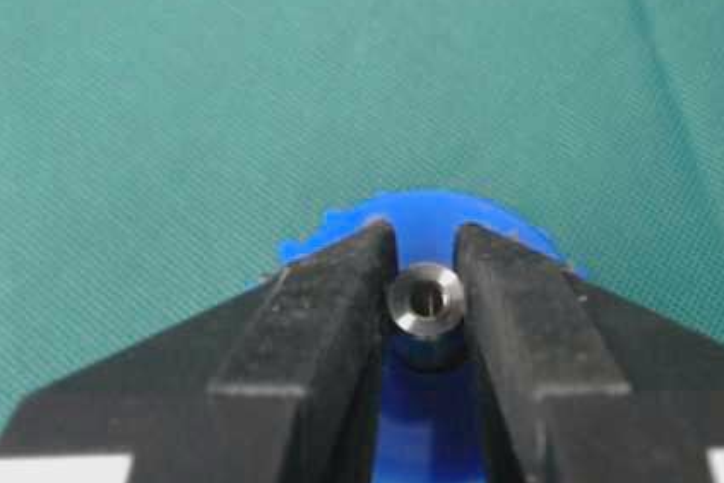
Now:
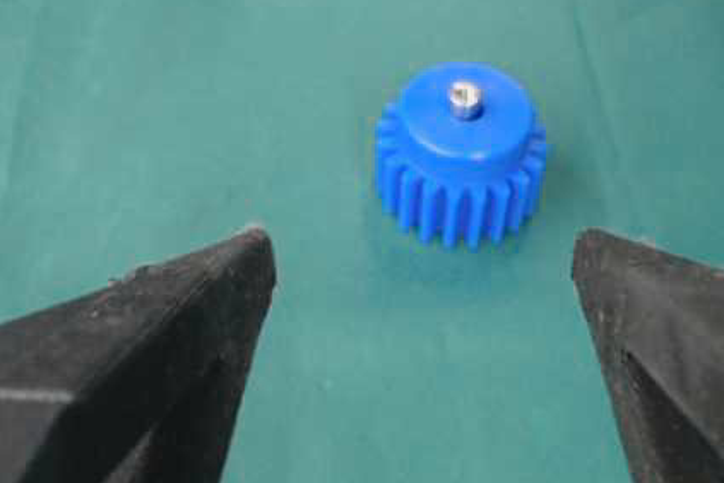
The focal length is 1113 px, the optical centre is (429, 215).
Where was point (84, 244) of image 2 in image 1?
out of view
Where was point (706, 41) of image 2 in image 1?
out of view
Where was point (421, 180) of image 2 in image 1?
out of view
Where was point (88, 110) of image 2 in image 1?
out of view
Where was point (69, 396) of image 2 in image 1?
on the gripper
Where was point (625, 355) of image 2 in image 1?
on the gripper
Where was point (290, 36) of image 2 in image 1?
[57, 61]
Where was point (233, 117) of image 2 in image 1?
out of view
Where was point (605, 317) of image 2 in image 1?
on the gripper
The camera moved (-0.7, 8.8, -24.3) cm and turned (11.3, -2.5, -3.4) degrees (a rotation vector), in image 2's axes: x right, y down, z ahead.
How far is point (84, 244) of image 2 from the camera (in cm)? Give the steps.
Match in image 1: out of view, so can't triangulate
Depth ≈ 40.7 cm
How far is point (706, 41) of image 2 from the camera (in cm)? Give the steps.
Match in image 1: out of view, so can't triangulate
Depth ≈ 50.6 cm
